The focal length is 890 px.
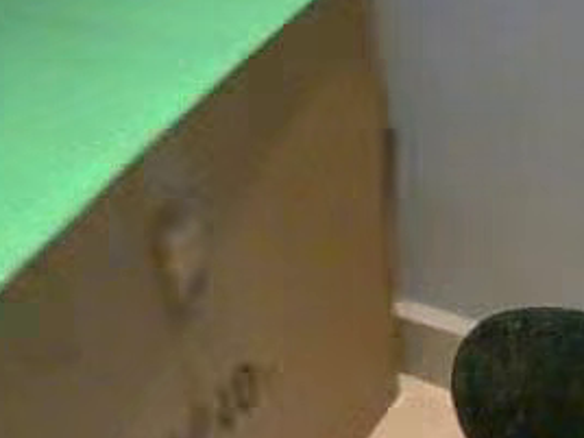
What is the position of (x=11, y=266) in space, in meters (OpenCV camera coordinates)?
(-0.129, 0.022, 0.394)

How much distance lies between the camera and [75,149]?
1.487 ft

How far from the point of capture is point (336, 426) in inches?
33.58

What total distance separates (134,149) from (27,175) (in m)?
0.057

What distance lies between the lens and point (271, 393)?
0.703 m

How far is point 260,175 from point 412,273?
1.230 ft

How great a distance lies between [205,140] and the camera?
1.644ft

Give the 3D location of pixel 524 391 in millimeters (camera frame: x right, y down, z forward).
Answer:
(23, 18, 94)

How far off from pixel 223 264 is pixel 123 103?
5.24 inches

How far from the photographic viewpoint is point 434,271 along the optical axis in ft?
2.928

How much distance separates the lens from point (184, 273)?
0.527 meters

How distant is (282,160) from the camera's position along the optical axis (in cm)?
58.9

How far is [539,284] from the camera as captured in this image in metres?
0.837

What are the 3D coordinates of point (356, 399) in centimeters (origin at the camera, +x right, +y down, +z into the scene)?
(6.0, 17.7, 87.1)

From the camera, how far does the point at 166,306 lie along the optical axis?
522 millimetres
